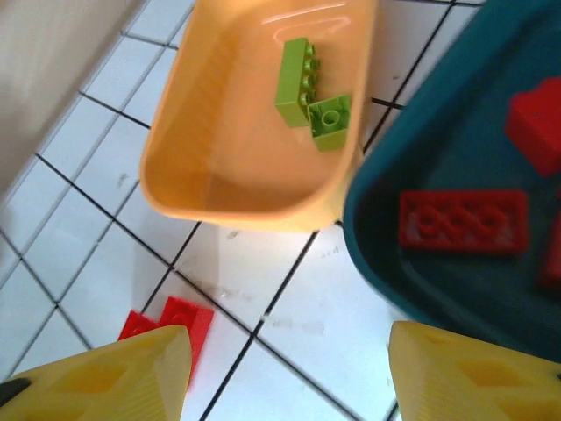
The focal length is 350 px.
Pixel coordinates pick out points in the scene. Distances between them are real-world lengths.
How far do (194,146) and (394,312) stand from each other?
20.6 cm

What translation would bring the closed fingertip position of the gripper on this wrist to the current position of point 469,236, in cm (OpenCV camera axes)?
(10.3, -2.2, 9.8)

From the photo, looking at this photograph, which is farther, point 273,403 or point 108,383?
point 273,403

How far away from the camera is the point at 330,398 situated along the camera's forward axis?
21.1 cm

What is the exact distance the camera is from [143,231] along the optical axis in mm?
326

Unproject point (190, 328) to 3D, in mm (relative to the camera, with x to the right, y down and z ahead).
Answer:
(-63, 80, 241)

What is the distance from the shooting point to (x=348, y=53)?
292 millimetres

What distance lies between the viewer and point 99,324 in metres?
0.31

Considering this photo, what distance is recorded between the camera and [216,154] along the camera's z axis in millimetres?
315

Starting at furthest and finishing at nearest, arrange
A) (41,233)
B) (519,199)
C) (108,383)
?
(41,233)
(519,199)
(108,383)

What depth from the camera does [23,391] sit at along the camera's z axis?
0.06 meters

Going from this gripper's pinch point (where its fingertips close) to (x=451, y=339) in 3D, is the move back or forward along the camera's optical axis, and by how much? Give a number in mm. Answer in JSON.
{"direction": "back", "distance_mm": 17}

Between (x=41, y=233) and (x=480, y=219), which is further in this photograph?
(x=41, y=233)

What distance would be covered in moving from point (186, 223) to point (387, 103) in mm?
195

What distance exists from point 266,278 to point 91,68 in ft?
1.36

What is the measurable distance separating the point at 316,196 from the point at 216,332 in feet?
0.45

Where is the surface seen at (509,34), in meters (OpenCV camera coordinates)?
(0.143, -0.112, 0.213)

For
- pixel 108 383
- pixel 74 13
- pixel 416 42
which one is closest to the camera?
pixel 108 383

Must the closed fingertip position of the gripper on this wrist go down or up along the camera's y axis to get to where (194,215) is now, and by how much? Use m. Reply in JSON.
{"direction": "up", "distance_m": 0.034}

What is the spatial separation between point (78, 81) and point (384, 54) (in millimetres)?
431

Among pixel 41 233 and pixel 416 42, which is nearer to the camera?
pixel 416 42

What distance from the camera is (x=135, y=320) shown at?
0.26m

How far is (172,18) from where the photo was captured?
433mm

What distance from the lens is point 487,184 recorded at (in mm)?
213

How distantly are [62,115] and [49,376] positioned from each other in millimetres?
499

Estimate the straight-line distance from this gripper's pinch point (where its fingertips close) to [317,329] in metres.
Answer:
0.14

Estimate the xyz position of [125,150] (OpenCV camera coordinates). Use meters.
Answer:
(-0.170, -0.070, 0.380)
